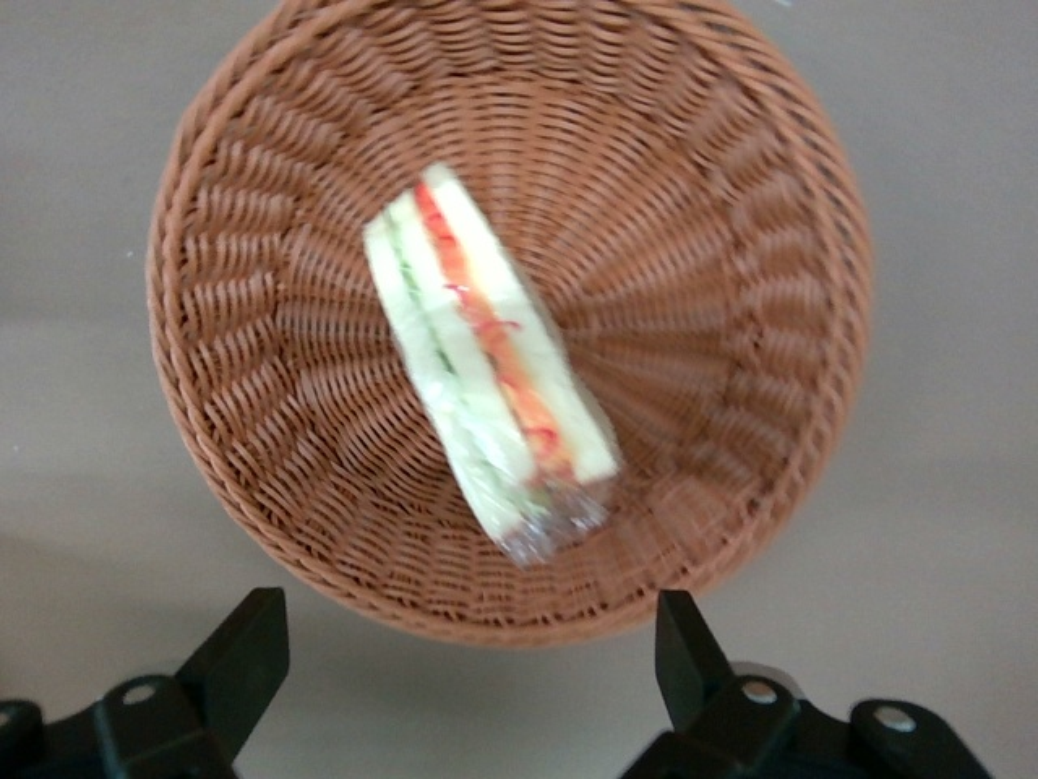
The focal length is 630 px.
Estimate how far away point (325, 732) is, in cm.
38.6
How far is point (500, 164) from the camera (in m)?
0.28
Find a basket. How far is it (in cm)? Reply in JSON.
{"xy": [639, 146], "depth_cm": 27.2}
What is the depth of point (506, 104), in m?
0.27
